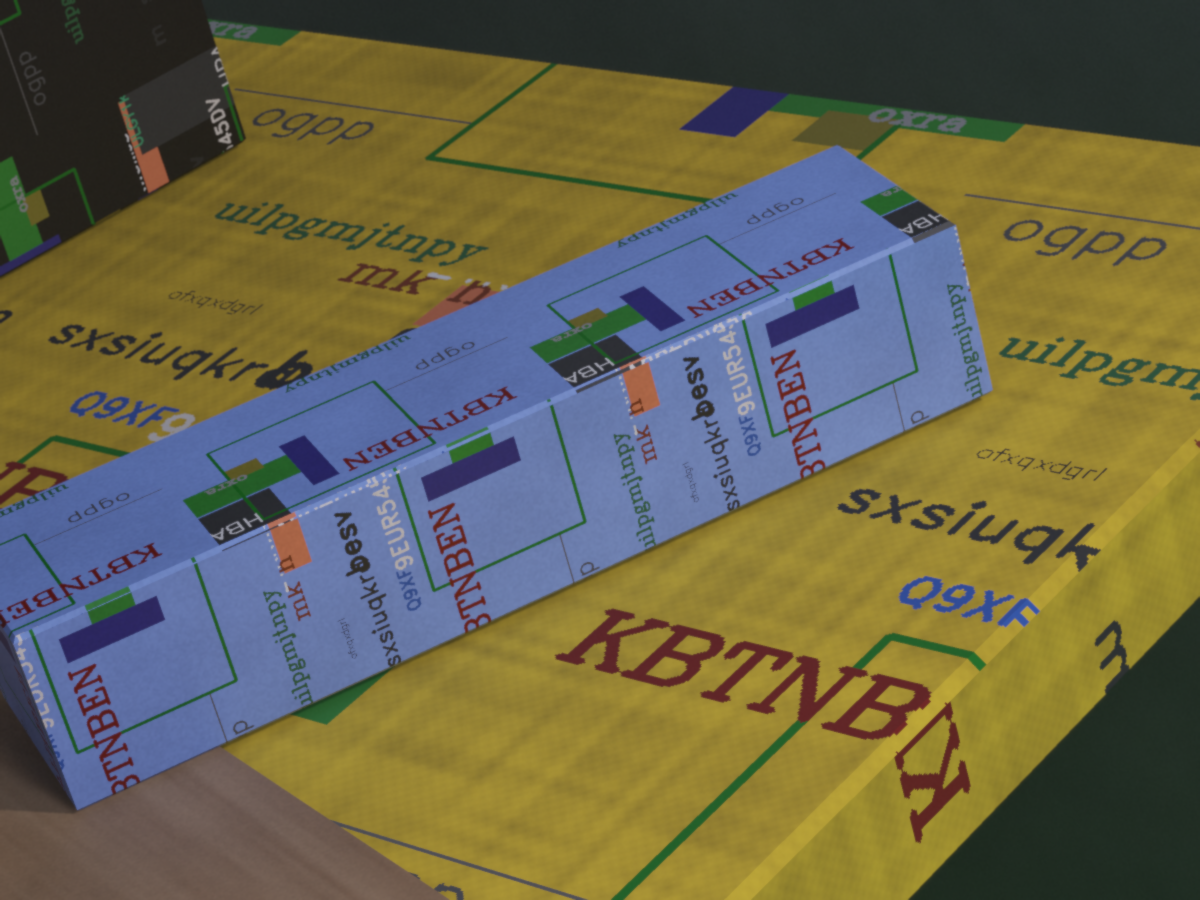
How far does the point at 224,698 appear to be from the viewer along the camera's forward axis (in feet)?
2.122

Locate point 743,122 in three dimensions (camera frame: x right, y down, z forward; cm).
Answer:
(3.0, -6.8, 80.9)

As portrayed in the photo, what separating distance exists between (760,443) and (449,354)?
5.6 cm

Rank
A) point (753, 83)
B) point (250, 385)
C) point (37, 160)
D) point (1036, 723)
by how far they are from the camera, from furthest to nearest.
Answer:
point (753, 83) > point (37, 160) > point (250, 385) > point (1036, 723)

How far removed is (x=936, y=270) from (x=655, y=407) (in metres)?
0.056

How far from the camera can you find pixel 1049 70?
2.961 ft

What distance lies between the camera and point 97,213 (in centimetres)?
83.9

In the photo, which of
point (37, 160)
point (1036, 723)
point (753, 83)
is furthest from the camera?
point (753, 83)

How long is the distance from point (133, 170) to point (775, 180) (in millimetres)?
194

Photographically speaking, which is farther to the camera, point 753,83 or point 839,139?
point 753,83

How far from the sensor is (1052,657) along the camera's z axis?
2.090ft

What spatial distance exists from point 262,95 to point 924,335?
251 millimetres

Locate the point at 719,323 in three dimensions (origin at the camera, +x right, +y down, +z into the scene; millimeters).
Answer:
(20, -21, 660)

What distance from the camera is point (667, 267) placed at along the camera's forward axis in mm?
681

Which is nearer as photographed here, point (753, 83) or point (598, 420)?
point (598, 420)

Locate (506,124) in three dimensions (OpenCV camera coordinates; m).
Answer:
(-0.020, -0.070, 0.836)

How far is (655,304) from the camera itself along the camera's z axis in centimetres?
67.1

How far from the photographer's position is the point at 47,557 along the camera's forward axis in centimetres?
64.7

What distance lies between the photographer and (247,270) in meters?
0.806

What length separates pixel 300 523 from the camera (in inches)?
25.20

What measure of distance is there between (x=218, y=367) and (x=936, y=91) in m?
0.232

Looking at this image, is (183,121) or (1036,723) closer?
(1036,723)

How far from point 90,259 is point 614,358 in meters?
0.205
